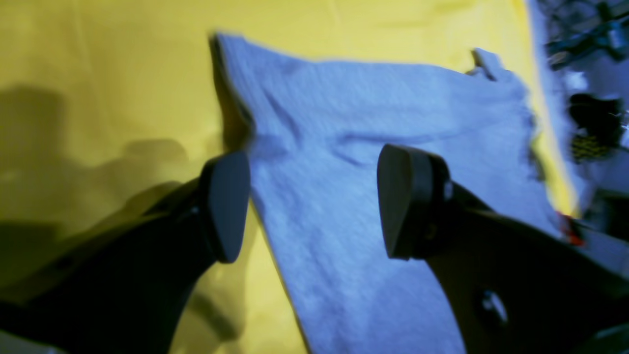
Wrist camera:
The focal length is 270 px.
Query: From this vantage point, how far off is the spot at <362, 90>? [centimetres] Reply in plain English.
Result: The estimated depth of the spot at <362, 90> from the camera is 26 centimetres.
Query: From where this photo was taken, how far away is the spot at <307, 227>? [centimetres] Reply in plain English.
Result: The spot at <307, 227> lies at roughly 22 centimetres from the camera.
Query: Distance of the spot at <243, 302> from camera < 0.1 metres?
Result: No
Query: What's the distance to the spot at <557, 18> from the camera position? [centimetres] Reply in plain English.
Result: Relative to the camera, the spot at <557, 18> sits at a depth of 72 centimetres.
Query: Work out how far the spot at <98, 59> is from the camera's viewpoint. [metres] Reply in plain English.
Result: In camera coordinates, the spot at <98, 59> has a depth of 0.17 metres.
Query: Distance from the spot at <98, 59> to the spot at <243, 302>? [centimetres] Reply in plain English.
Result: distance from the spot at <243, 302> to the spot at <98, 59> is roughly 19 centimetres
